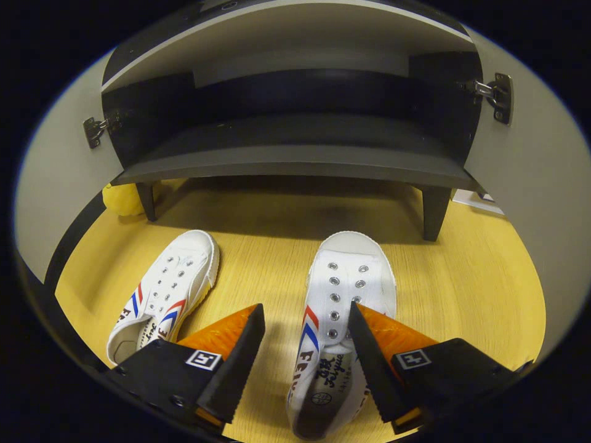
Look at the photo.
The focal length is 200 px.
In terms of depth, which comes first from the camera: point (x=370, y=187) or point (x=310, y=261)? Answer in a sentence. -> Point (x=310, y=261) is the nearer one.
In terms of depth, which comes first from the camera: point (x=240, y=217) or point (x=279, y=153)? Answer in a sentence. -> Point (x=279, y=153) is the nearer one.
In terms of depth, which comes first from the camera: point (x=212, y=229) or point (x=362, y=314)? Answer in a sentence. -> Point (x=362, y=314) is the nearer one.
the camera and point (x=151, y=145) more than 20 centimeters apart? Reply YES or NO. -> YES
